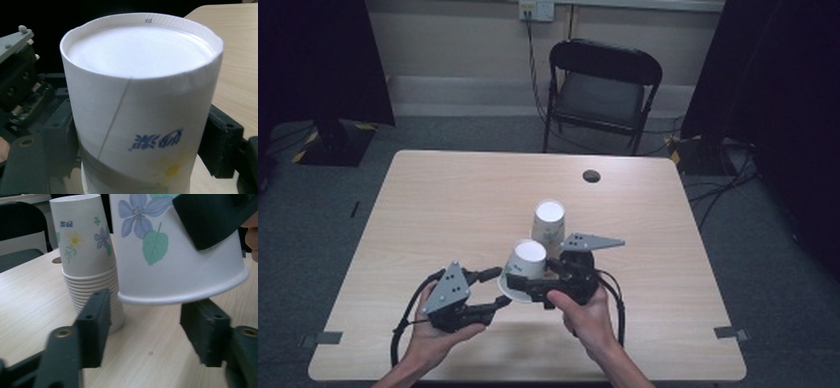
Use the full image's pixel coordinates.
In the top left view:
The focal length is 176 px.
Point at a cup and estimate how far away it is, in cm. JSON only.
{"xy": [141, 100], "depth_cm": 4.7}
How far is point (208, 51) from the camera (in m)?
0.06
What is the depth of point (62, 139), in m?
0.07
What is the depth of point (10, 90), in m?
0.15
